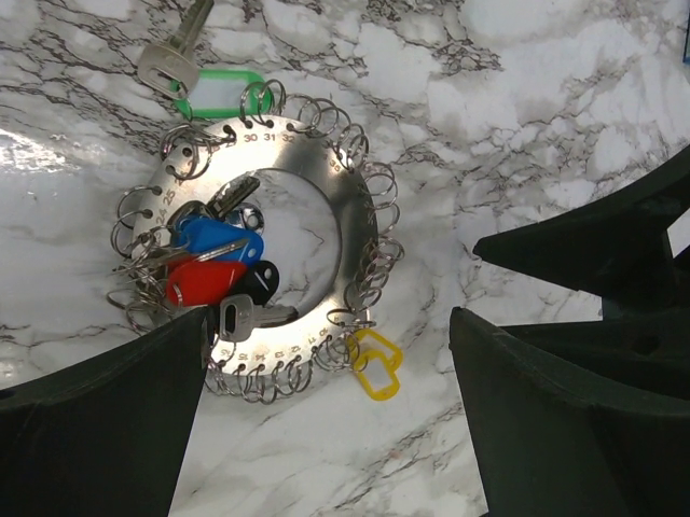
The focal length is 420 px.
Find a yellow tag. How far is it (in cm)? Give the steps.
Pixel: (370, 360)
Endpoints: (361, 383), (391, 365)
Size in pixels = √((391 − 361)² + (383 − 365)²) = 35 px
Real size ≈ 2.4 cm
Depth = focal length × real size ÷ size in pixels = 420 × 2.4 ÷ 35 = 28.8 cm
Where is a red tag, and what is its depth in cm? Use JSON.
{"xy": [195, 282], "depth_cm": 19.5}
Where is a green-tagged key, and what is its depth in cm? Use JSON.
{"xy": [214, 97], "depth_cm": 20.7}
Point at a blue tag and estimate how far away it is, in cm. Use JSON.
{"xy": [205, 234], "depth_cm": 19.9}
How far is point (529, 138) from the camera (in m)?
0.337
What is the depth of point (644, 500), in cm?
5.8
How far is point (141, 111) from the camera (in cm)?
19.2
